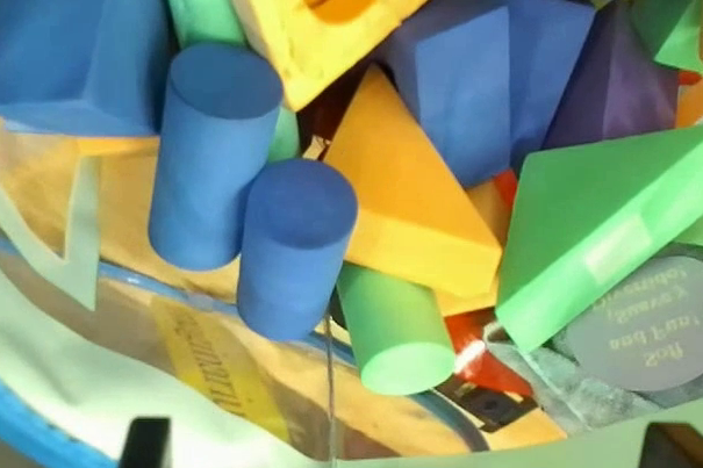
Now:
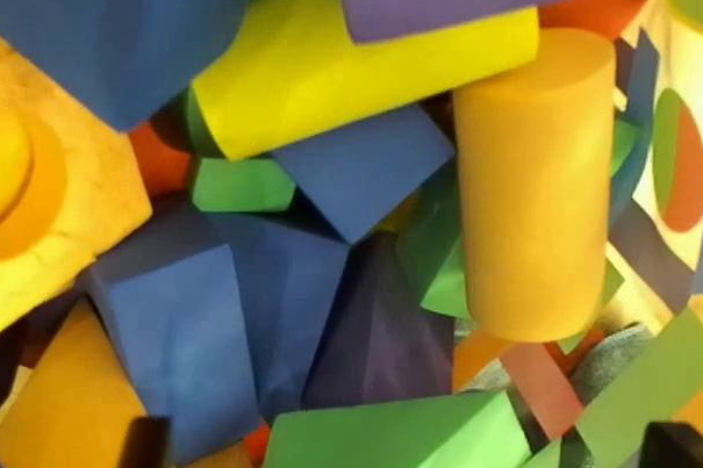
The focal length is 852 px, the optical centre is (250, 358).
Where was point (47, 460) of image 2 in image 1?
[362, 182]
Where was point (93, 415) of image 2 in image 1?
[393, 149]
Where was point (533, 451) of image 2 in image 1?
out of view
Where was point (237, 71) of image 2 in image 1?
out of view
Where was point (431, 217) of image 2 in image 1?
out of view
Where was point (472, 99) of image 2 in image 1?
out of view
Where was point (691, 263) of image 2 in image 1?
out of view
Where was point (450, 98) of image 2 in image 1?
out of view
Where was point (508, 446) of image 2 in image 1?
out of view
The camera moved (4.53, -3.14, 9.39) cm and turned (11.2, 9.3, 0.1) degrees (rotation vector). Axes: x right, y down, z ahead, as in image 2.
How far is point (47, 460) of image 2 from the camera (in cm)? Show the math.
In image 1: (362, 182)
Lens distortion: small
Without the rotation = (362, 182) rotated by (-11.2, -9.3, -0.1) degrees = (222, 352)
Parallax in x = 222 - 47 = 175 px
Pixels from centre = 222 - 250 = -28 px
Depth = (focal length · move right - pixels from centre · move ahead) / parallax = (852 · 4.53 - (-28) · 9.39) / 175 = (3859.56 - (-262.92)) / 175 = 4122.48 / 175 = 23.6 cm
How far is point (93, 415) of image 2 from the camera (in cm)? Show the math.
In image 1: (393, 149)
Lens distortion: small
Without the rotation = (393, 149) rotated by (-11.2, -9.3, -0.1) degrees = (251, 321)
Parallax in x = 251 - 93 = 158 px
Pixels from centre = 251 - 250 = 1 px
Depth = (focal length · move right - pixels from centre · move ahead) / parallax = (852 · 4.53 - 1 · 9.39) / 158 = (3859.56 - 9.39) / 158 = 3850.17 / 158 = 24.4 cm
